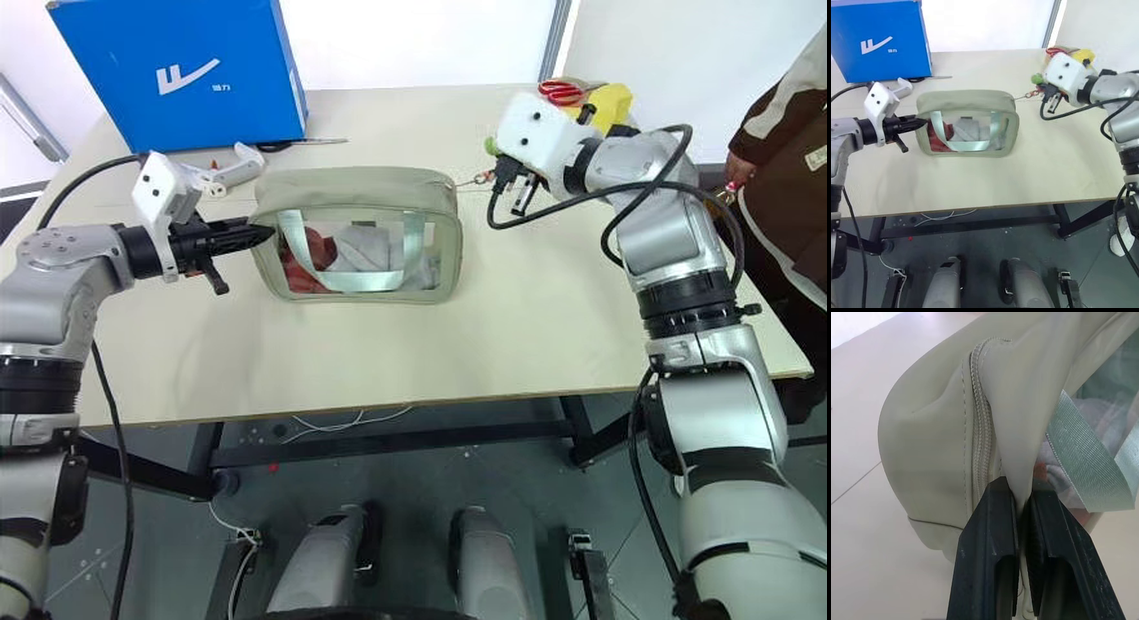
[request] Point (x=1133, y=499) or point (x=1038, y=417), which one's closer? Reply in plain English.
[reply] Should be point (x=1038, y=417).
[request] Is point (x=1073, y=433) more in the foreground than point (x=833, y=521)? Yes or no?
[reply] Yes.
[request] Tell me how far into the scene the mint strap at (x=1108, y=472) sits, measured from the camera. Answer in cm. Reply in plain English.
[reply] The mint strap at (x=1108, y=472) sits about 10.7cm away.
[request] What's the camera depth reading for point (x=1075, y=429) (cm)? Reply in plain English.
[reply] Somewhere near 9.7cm.
[request] Find the real distance, not the image one, between the mint strap at (x=1108, y=472) and point (x=952, y=517). Answer in cm. Reply in plain English.
[reply] 7.7cm or so.
[request] Report the point-to-point distance between point (x=833, y=521) and point (x=1073, y=433). Answer in cm. Reply in plain English.
[reply] Roughly 25.0cm.
[request] Looking at this photo, what's the depth of point (x=952, y=517) (cm)? Reply in plain English.
[reply] It's about 13.0cm away.
[request] How long would a straight line from point (x=1133, y=499) to point (x=1038, y=417) be (cm)? Reply in plain English.
[reply] Somewhere around 7.0cm.
